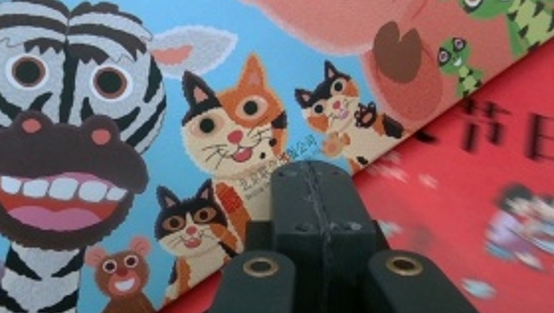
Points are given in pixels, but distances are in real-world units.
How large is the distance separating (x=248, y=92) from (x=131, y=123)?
2.7 centimetres

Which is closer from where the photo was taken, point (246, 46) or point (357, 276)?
point (357, 276)

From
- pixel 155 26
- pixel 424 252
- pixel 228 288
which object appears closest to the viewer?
pixel 228 288

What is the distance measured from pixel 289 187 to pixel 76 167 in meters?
0.046

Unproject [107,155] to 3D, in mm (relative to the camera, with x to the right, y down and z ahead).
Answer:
(-36, 0, 92)

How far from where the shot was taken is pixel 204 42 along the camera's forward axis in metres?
0.092

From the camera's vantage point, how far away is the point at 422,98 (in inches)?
4.66

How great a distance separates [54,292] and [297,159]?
0.057m

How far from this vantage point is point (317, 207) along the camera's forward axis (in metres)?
0.078

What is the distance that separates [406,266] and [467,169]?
5.5cm

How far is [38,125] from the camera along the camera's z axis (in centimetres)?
8.7

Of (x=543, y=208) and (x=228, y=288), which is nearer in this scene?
(x=228, y=288)

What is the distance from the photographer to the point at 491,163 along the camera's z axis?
0.114m

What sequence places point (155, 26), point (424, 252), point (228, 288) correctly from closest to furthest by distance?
1. point (228, 288)
2. point (155, 26)
3. point (424, 252)

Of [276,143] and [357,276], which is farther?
[276,143]

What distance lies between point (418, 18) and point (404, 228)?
5.3 centimetres

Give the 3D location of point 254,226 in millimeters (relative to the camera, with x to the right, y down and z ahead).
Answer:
(-5, 14, 85)

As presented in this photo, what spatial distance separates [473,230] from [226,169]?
0.206ft

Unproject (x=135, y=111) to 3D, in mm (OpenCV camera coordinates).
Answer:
(-30, -10, 92)

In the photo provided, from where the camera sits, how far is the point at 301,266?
0.071 meters

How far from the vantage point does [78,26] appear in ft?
0.284

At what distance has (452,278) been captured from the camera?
0.329ft

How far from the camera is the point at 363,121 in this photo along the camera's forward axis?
0.114m
